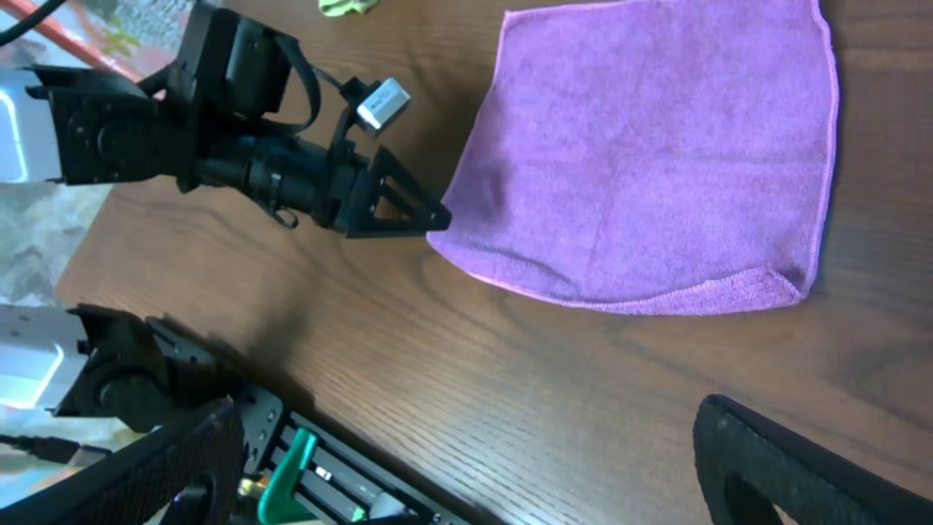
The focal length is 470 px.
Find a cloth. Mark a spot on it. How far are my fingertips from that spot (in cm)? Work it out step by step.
Where the fingertips would meet: at (461, 434), depth ≈ 9.5 cm
Cloth: at (636, 197), depth ≈ 36.9 cm
Forward = object depth - fingertip depth = 36.9 - 9.5 = 27.4 cm
Right of the fingertips ≈ 13.6 cm
Down from the fingertips ≈ -8.4 cm
Straight-line distance = sqrt(forward^2 + right^2 + down^2) = sqrt(27.4^2 + 13.6^2 + (-8.4)^2) = 31.7 cm
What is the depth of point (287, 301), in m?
0.514
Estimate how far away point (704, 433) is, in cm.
9.2
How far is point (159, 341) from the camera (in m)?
0.570
